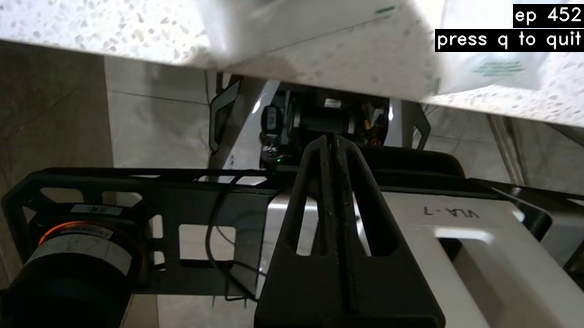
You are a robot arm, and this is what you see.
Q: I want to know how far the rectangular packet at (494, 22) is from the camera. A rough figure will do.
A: 0.19 m or so.
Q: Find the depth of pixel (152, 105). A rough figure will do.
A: Approximately 1.10 m.
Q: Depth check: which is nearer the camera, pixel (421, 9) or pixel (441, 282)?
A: That would be pixel (421, 9).
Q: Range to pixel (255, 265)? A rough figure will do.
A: Its depth is about 0.37 m.
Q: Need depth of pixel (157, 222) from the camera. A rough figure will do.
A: Pixel (157, 222) sits about 0.35 m away.
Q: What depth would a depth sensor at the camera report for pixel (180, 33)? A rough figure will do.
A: The depth is 0.18 m.
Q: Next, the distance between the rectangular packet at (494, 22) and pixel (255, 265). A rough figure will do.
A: That's roughly 0.30 m.
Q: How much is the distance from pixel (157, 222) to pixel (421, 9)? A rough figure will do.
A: Around 0.30 m.
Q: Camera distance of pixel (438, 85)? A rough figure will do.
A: It's roughly 0.20 m from the lens.
